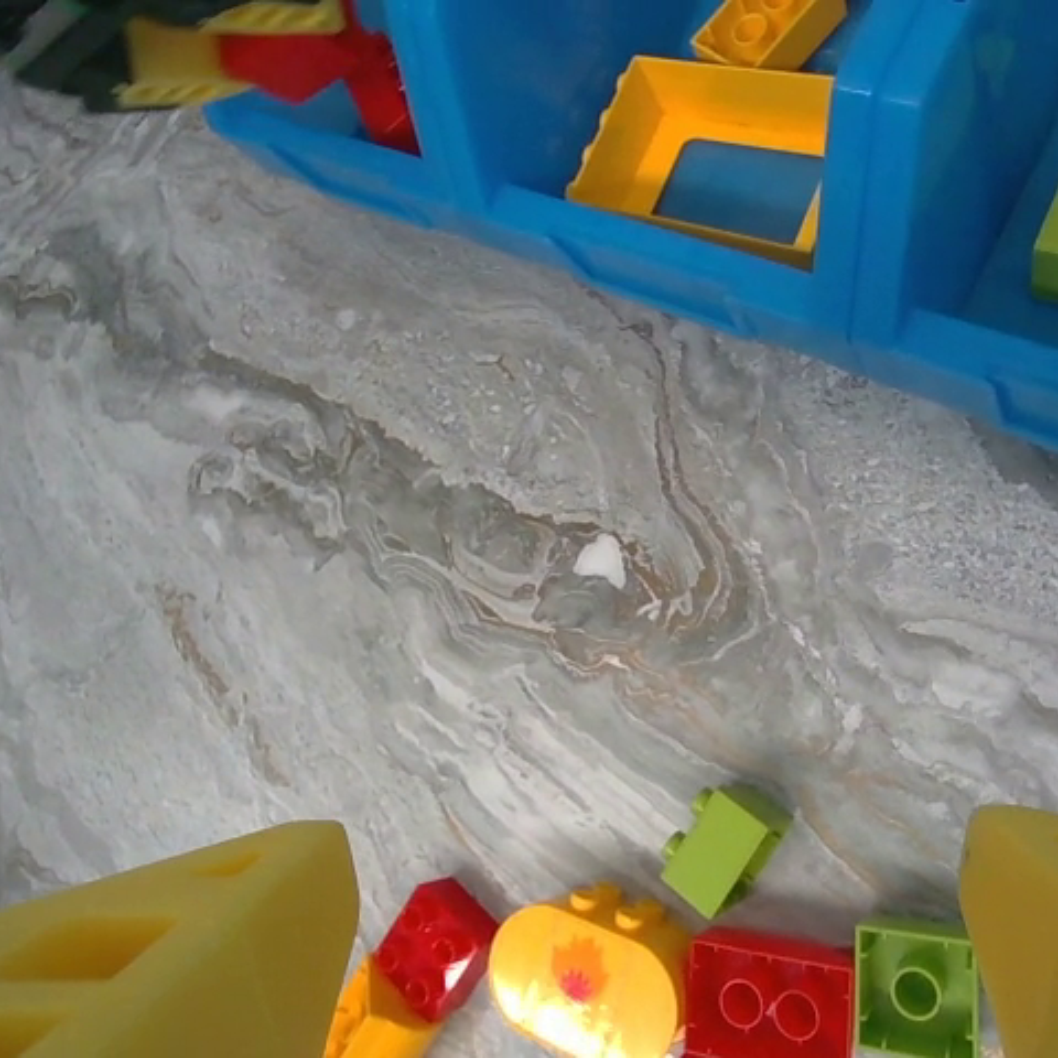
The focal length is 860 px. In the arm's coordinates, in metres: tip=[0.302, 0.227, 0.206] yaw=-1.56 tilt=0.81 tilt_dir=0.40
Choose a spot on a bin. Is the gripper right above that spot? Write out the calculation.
Bin: at (691, 258)
Spot straight below the gripper: (889, 809)
Error right in the picture ≈ -0.036 m
Error up in the picture ≈ 0.164 m
Picture right, in the arm's axes = (cos(yaw), sin(yaw)) = (cos(-1.56), sin(-1.56)) = (0.011, -1.000)
Picture up, in the arm's axes = (-sin(yaw), cos(yaw)) = (1.000, 0.011)
Move = error right * picture right + error up * picture up = -0.036 * (0.011, -1.000) + 0.164 * (1.000, 0.011) = (0.164, 0.038) m
New position = tip + move = (0.302, 0.227) + (0.164, 0.038) = (0.466, 0.265) m
Length of the move = sqrt(0.164^2 + 0.038^2) = 0.168 m
Lined up (within 0.02 m)? 0.168 >= 0.02, so no
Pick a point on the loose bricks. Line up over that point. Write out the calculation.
Loose bricks: at (763, 981)
Spot straight below the gripper: (889, 809)
Error right in the picture ≈ -0.036 m
Error up in the picture ≈ -0.046 m
Picture right, in the arm's axes = (cos(yaw), sin(yaw)) = (cos(-1.56), sin(-1.56)) = (0.011, -1.000)
Picture up, in the arm's axes = (-sin(yaw), cos(yaw)) = (1.000, 0.011)
Move = error right * picture right + error up * picture up = -0.036 * (0.011, -1.000) + (-0.046) * (1.000, 0.011) = (-0.046, 0.035) m
New position = tip + move = (0.302, 0.227) + (-0.046, 0.035) = (0.256, 0.262) m
Length of the move = sqrt((-0.046)^2 + 0.035^2) = 0.058 m
Lined up before the move (within 0.02 m)? 0.058 >= 0.02, so no
